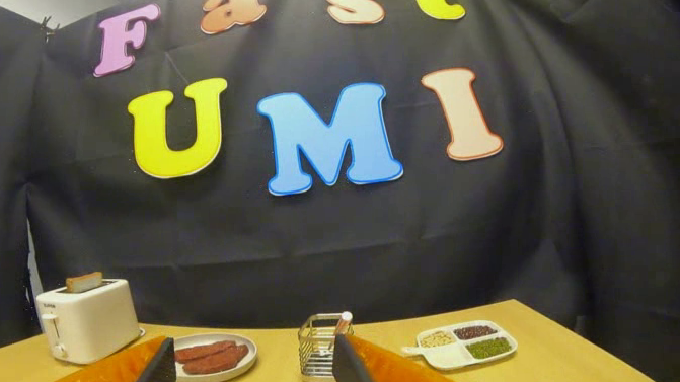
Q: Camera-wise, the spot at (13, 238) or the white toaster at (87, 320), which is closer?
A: the white toaster at (87, 320)
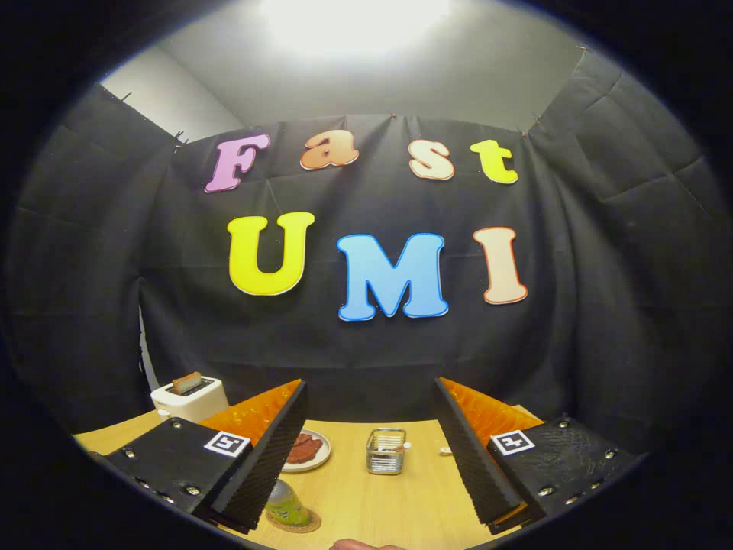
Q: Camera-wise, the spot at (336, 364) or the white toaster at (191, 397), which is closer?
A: the white toaster at (191, 397)
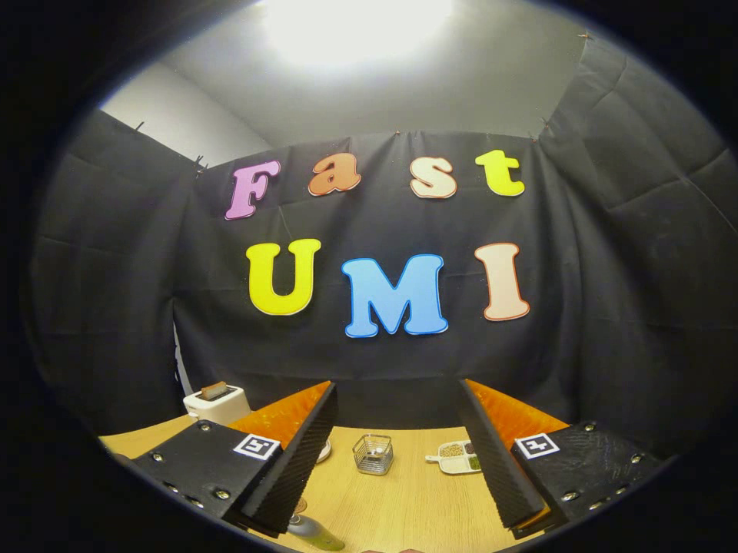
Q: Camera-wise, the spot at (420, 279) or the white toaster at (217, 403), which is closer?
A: the white toaster at (217, 403)
